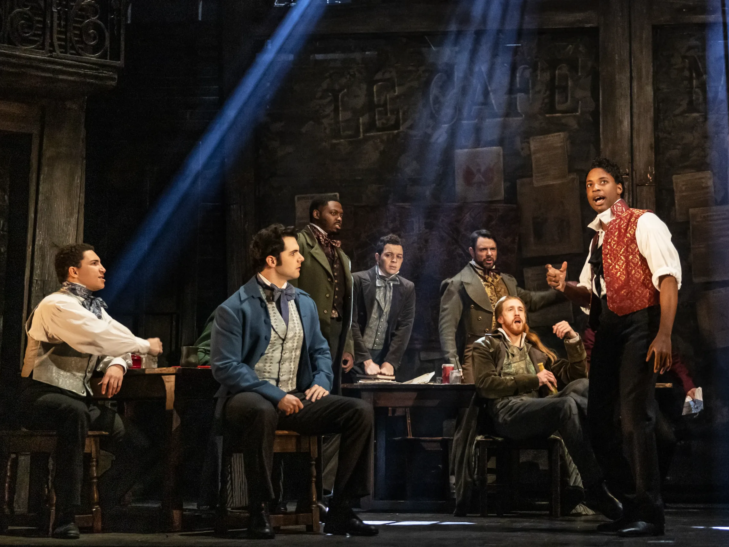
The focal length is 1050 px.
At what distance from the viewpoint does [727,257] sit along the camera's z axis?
7.83 meters

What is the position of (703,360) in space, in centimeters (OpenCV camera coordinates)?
(251, 64, 778)

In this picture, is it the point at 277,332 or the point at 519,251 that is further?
the point at 519,251

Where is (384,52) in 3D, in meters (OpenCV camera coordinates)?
(0.16, -1.76, 8.35)

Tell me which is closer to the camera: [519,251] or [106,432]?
[106,432]

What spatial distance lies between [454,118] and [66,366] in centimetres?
403

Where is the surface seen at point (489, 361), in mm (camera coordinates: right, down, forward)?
(731, 514, 6165)

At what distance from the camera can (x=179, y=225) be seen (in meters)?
8.25

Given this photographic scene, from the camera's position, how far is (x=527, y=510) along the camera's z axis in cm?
625

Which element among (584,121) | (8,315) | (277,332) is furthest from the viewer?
(584,121)

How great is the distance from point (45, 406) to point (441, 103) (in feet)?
14.1

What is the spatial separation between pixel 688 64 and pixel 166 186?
13.5 ft

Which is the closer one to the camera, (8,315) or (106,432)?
(106,432)

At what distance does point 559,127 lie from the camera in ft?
26.5

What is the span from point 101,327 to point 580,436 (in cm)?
263

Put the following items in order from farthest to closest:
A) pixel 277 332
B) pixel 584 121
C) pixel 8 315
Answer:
pixel 584 121
pixel 8 315
pixel 277 332

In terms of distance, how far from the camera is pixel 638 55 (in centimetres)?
795

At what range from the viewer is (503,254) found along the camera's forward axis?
8136 mm

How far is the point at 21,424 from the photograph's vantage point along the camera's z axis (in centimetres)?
536

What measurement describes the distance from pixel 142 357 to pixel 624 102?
164 inches

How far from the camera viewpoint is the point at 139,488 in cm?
631

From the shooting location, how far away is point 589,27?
8.06 metres

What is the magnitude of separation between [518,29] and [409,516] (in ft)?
13.3
